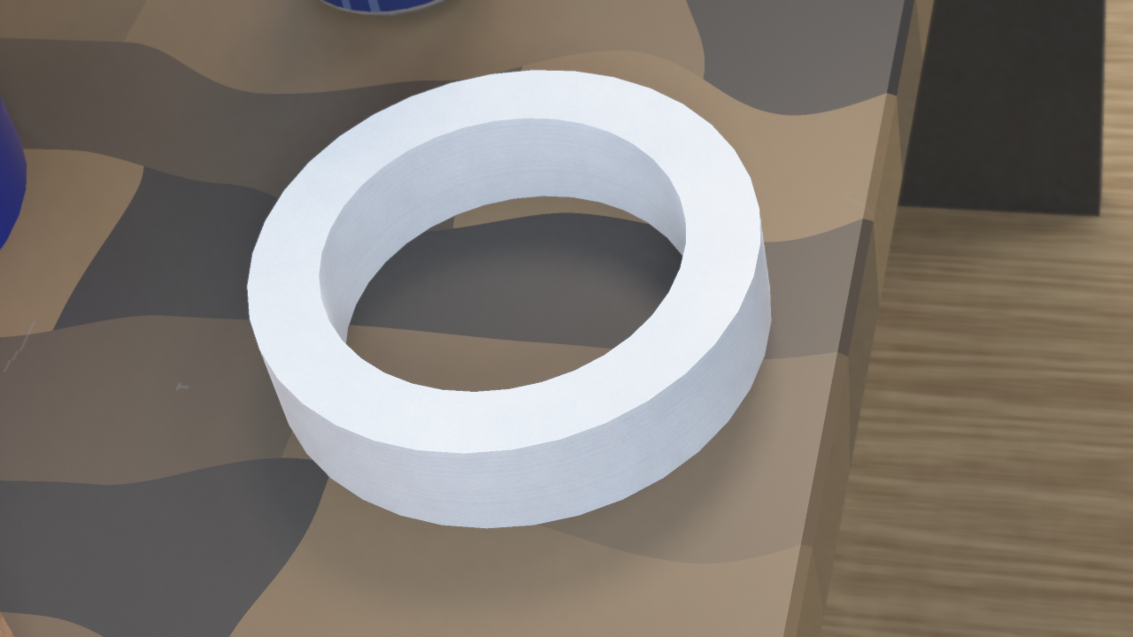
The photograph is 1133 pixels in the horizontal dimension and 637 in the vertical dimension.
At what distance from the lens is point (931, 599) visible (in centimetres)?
123.1

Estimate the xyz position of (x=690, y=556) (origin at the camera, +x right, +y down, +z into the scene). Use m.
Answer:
(0.024, 0.046, 0.445)

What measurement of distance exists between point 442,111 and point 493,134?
1.2 cm

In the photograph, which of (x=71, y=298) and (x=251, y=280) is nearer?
(x=251, y=280)

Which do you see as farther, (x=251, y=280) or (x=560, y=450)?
(x=251, y=280)

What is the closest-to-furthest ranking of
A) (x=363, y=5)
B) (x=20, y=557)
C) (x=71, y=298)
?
(x=20, y=557)
(x=71, y=298)
(x=363, y=5)

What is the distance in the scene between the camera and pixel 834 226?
1.630 feet

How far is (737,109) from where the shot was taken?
0.53 metres

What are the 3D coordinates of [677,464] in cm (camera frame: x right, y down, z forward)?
(2.2, 2.9, 46.0)

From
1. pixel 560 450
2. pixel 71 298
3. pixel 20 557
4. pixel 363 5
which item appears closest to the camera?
pixel 560 450

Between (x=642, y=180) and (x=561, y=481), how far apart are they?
0.08 meters

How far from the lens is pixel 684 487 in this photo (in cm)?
45.7

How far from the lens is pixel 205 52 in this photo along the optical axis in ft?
1.86

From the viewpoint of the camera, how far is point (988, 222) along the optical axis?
140.2cm

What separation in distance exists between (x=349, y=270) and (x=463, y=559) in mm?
77

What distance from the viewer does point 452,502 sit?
0.45 m

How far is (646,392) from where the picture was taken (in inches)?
17.44

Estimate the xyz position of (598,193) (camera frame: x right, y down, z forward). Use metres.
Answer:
(0.007, -0.027, 0.510)

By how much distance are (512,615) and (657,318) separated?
6.4cm

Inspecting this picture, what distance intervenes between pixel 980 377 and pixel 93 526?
91.4 centimetres

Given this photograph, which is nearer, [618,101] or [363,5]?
[618,101]

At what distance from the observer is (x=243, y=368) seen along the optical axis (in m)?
0.50
